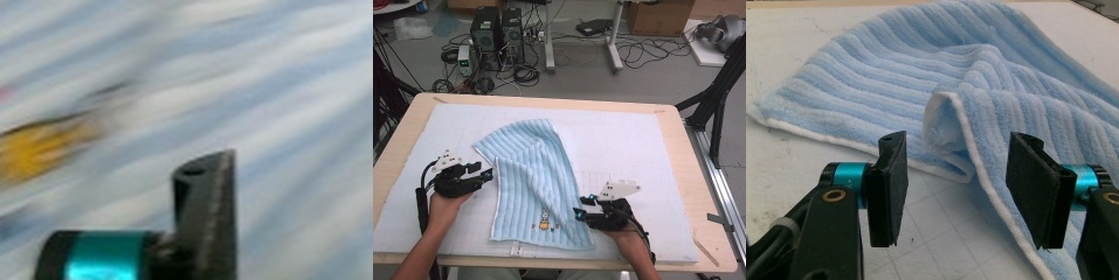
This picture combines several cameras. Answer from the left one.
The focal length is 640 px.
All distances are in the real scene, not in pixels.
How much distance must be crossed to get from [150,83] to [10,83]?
0.04 m

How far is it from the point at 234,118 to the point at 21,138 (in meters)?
0.06

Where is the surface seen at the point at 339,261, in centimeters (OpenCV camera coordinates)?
(3.4, 2.7, 13.8)

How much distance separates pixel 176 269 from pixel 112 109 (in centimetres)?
11.5

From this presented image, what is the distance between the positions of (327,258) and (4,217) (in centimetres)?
8.2

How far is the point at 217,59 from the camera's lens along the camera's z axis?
18.9 cm

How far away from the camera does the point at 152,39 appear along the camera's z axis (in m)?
0.20

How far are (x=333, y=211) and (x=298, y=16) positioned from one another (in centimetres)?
7.3

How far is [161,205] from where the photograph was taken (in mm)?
158

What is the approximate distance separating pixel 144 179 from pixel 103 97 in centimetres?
3.4

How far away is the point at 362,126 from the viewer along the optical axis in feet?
0.53

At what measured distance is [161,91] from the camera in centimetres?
18.4

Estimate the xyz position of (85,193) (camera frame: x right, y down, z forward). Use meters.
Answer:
(-0.025, 0.014, 0.165)

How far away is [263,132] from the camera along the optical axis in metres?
0.17

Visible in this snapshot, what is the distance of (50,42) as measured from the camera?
20.9 cm

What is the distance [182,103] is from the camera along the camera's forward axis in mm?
180

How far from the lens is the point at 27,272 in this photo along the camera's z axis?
153mm

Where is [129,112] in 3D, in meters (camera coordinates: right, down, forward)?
(-0.015, -0.007, 0.182)
